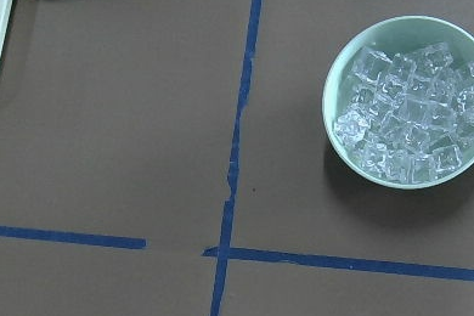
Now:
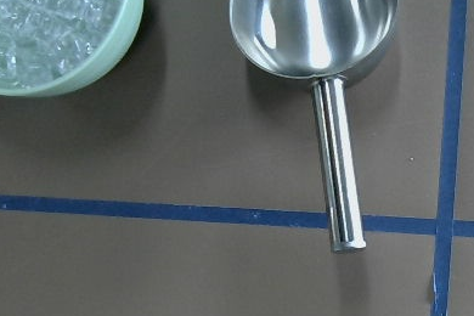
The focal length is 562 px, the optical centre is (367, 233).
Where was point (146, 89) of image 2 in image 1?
[469, 181]
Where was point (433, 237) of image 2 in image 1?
out of view
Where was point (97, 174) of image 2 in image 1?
[428, 245]
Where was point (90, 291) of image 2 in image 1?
out of view
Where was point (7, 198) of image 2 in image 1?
[354, 261]
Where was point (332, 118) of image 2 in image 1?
out of view
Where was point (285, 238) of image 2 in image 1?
out of view
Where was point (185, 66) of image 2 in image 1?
out of view
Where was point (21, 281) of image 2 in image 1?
out of view
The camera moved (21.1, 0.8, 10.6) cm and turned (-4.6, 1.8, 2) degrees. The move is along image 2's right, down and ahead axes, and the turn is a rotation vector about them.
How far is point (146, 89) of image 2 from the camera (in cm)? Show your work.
Match in image 1: (469, 181)
Lens distortion: small
With the camera's turn undone = (469, 181) rotated by (4.6, -1.8, -2) degrees = (449, 132)
Disparity in x = 449 - 146 = 303 px
Pixels from centre = 449 - 367 = 82 px
Depth = (focal length * move right - pixels from centre * move ahead) / disparity = (562 * 21.1 - 82 * 10.6) / 303 = (11858.2 - 869.2) / 303 = 10989 / 303 = 36.3 cm
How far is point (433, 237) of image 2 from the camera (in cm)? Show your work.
Match in image 1: out of view, so can't triangulate
Depth by eye: about 34.5 cm
